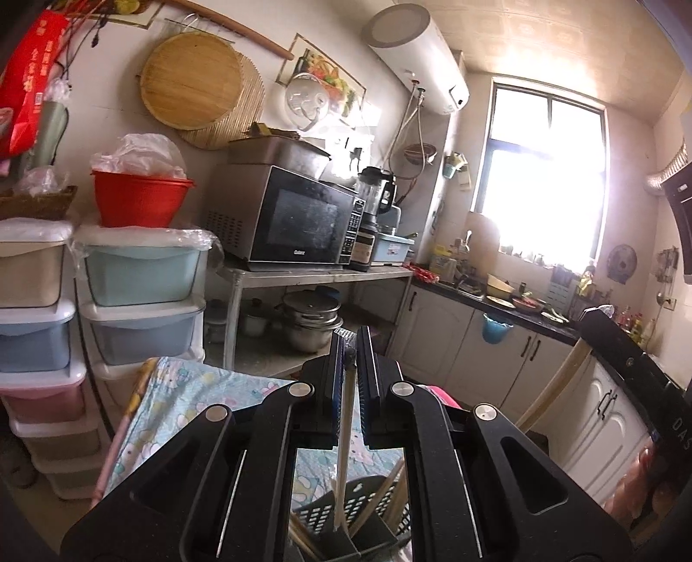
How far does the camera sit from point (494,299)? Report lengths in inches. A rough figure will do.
That's 57 in.

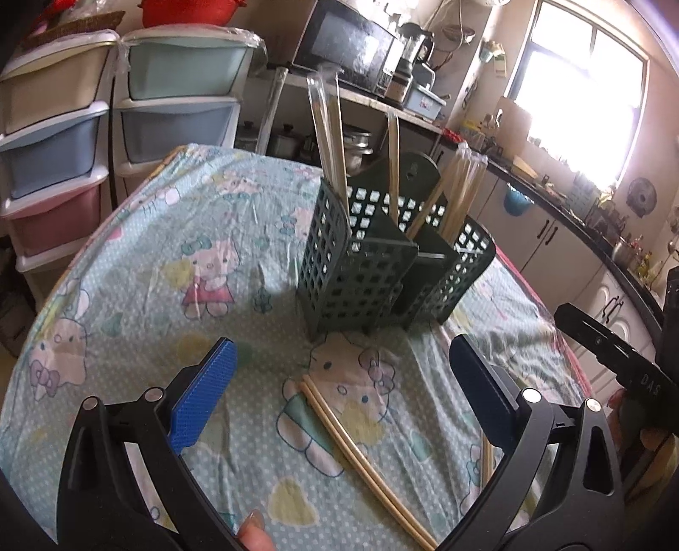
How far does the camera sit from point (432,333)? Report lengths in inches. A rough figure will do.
That's 11 in.

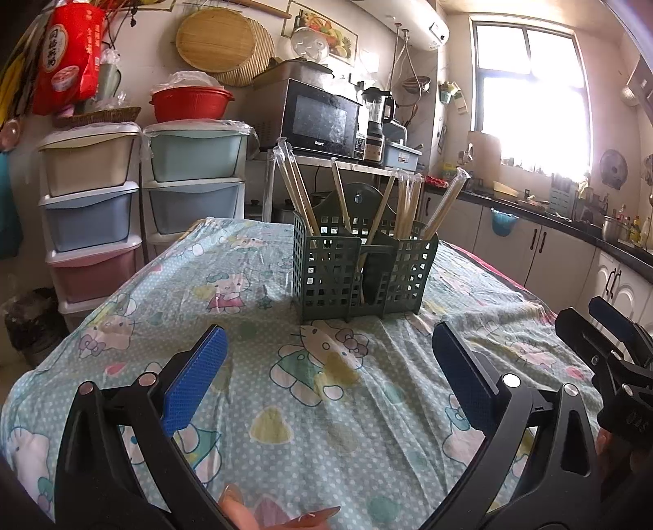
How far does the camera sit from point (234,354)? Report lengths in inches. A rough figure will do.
That's 9 in.

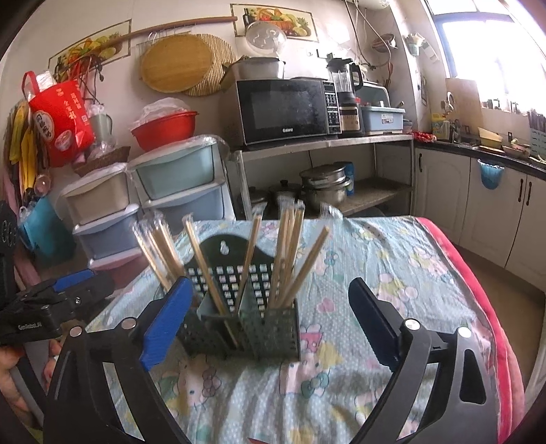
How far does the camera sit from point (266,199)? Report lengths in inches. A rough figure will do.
That's 43 in.

